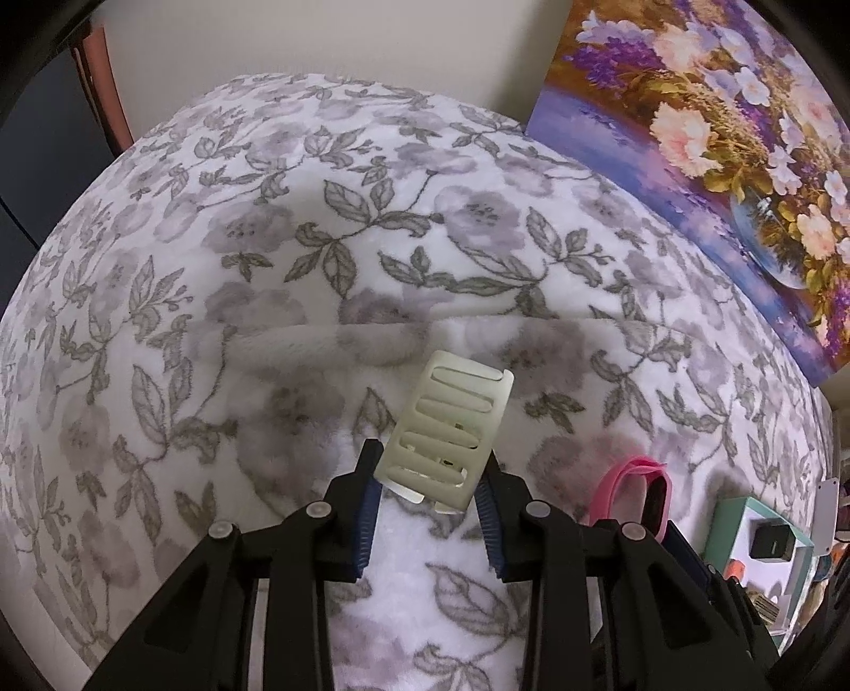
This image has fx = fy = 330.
With columns numbered from the left edge, is the column shift that would bring the pink watch to the centre positive or negative? negative
Does nudging the pink watch on its right side, as the camera sees it, move it farther or closer, relative to the cream comb-like clip? closer
